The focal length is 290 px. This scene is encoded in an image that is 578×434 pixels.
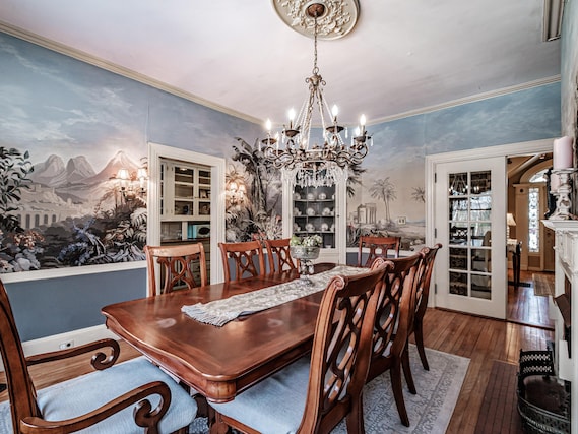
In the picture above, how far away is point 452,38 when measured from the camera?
8.35 feet

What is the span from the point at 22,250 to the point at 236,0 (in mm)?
2629

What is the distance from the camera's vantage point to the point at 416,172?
14.0 feet

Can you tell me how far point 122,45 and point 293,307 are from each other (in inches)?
107

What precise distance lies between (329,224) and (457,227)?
1.89 m

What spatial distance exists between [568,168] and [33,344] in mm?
4119

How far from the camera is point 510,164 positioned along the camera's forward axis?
6.62 m

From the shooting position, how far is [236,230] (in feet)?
13.9

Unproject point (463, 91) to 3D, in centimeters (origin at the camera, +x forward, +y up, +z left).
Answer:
(365, 152, -211)

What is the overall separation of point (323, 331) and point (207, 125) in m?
3.48

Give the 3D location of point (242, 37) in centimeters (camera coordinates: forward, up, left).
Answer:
(247, 153, 40)

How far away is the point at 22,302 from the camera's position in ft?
7.78

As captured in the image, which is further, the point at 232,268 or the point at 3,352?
the point at 232,268

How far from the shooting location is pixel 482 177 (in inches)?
152

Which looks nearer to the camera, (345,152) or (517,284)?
(345,152)

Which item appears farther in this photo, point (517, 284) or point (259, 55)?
point (517, 284)

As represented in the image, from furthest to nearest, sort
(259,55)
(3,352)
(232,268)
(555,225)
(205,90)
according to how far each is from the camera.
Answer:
(232,268) → (205,90) → (259,55) → (555,225) → (3,352)

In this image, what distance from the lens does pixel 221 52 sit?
8.84 ft

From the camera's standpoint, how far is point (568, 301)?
185 cm

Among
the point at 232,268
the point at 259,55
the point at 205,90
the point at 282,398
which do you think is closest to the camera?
the point at 282,398

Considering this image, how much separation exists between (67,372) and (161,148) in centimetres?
231

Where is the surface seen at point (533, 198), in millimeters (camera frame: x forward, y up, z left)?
(7448, 447, -5979)

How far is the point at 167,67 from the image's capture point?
2.95 meters
